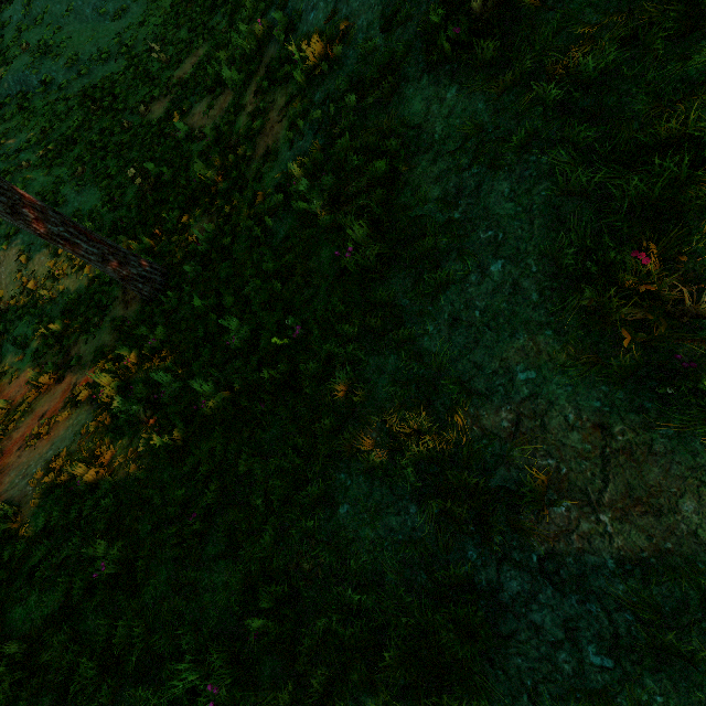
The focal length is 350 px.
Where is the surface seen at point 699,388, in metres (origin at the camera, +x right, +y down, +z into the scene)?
(2.12, 0.22, 2.16)

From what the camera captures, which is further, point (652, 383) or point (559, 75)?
point (559, 75)

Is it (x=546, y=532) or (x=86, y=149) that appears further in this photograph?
(x=86, y=149)

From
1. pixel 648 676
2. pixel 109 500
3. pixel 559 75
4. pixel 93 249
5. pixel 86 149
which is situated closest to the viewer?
pixel 648 676

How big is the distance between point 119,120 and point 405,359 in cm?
1559

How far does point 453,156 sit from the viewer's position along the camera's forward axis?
3271 millimetres

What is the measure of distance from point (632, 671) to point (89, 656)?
487 centimetres

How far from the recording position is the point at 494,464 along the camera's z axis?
279cm

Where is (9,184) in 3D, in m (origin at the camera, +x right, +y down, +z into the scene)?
(-5.92, -2.90, 6.08)

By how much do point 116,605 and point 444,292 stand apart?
485 centimetres

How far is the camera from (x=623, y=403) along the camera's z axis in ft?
7.87

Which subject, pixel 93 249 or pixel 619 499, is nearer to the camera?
pixel 619 499

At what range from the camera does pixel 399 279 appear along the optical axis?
3557mm

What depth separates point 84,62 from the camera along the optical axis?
48.5ft

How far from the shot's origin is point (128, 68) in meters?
14.4

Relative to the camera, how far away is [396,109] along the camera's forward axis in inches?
155

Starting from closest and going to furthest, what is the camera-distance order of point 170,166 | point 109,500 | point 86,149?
point 109,500, point 170,166, point 86,149

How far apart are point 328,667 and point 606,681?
2.05 metres

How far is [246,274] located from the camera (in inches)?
215

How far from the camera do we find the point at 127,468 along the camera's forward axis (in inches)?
198

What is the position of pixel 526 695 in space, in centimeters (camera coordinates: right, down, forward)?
(121, 238, 245)

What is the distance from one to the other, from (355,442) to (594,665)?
2246mm

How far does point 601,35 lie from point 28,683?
7888 mm
